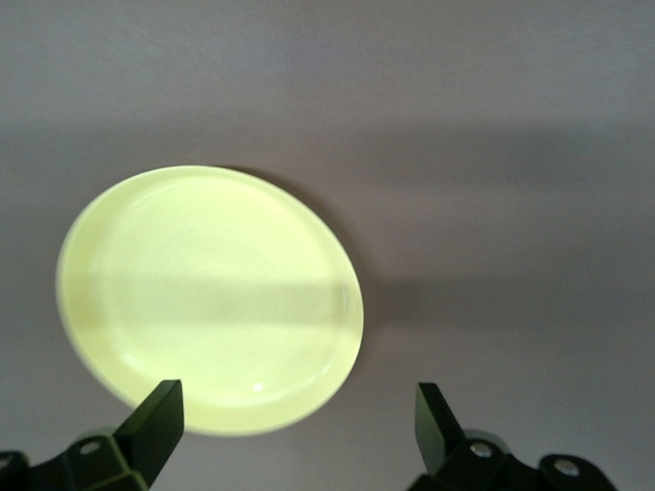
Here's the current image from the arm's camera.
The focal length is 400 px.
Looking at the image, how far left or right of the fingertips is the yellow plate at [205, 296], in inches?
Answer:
left by 2.7 inches
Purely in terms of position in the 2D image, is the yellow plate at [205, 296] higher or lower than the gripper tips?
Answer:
higher
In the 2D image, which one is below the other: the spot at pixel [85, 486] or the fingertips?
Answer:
the spot at pixel [85, 486]
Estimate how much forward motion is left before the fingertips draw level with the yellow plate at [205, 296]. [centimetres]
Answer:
9.5 centimetres
